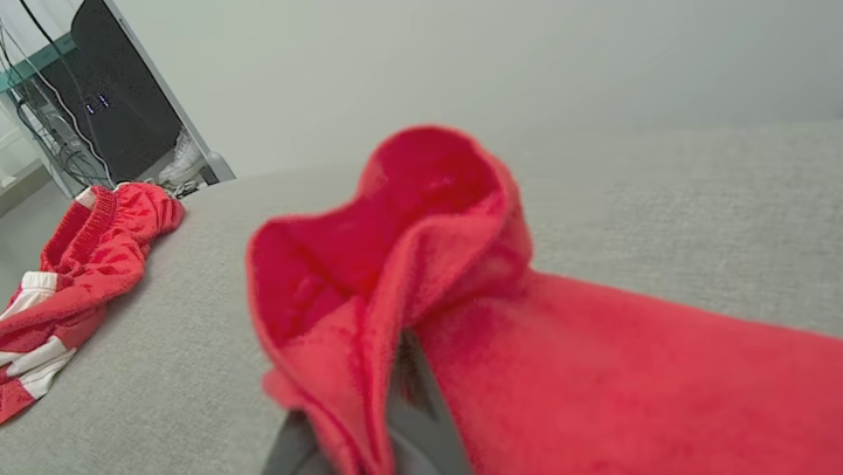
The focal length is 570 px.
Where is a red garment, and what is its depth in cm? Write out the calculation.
Location: (7, 358)
Endpoints: (25, 274), (92, 331)
Size in pixels = sqrt((92 - 25)^2 + (331 - 274)^2) = 88 px
Physical size: about 6.0 cm
Depth = focal length * physical size / size in pixels = 570 * 6.0 / 88 = 38.9 cm
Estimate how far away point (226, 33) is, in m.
0.851
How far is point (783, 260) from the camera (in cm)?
20.4
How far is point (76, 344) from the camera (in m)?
0.392
